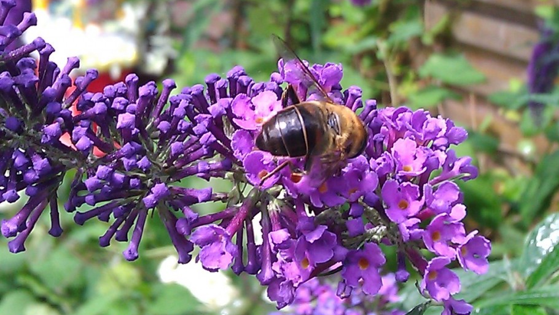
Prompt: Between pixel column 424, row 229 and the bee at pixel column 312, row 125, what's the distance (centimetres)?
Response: 2.0 cm.

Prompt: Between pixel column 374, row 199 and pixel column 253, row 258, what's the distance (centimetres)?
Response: 1.8 cm.

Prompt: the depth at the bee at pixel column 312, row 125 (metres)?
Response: 0.144 m.

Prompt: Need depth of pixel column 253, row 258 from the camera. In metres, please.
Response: 0.144 m.

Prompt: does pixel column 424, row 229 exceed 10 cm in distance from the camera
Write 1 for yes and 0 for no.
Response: 1

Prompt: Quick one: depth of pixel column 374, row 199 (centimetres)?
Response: 14.2 cm.

